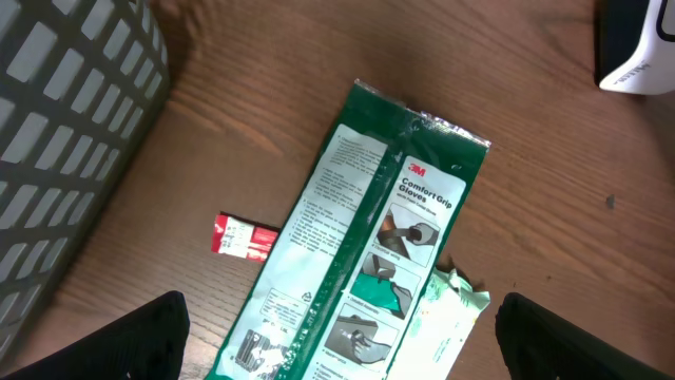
To get the package near (320, 327) straight ahead of the gripper, up or down in its camera view? Answer: down
Q: lateral offset of the package near (320, 327) from the end effector's fingertips. Answer: left by 1.6 centimetres
How far from the tips of my gripper is the small red packet near (245, 238)? Answer: 23.0 centimetres
Along the tool's pointing axis, how far past the tip is the package near (320, 327)? Answer: 13.3 centimetres
